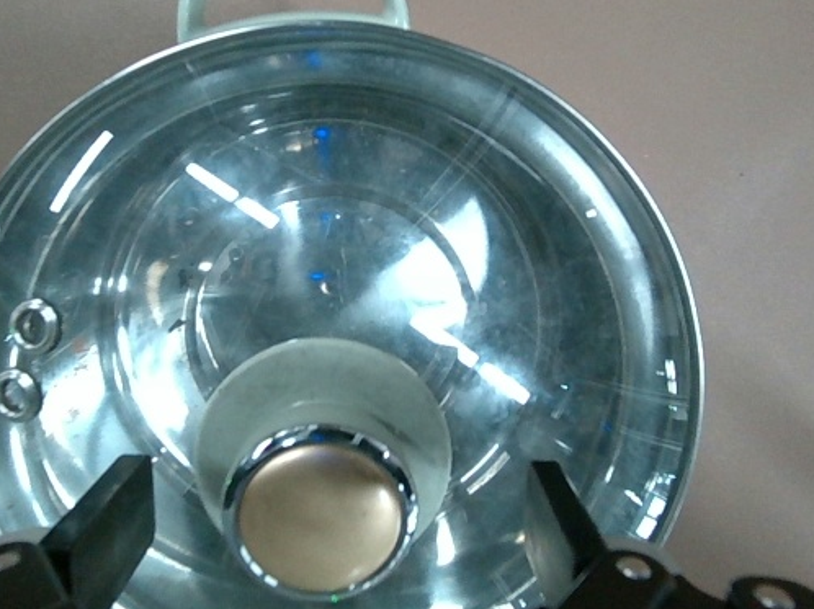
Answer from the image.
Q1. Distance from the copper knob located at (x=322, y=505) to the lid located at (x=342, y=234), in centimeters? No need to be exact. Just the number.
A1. 8

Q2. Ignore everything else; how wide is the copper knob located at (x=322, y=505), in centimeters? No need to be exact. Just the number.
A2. 4

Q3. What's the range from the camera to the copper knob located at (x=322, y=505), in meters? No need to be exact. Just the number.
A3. 0.14

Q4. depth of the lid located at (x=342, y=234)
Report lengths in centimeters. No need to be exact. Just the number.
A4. 19

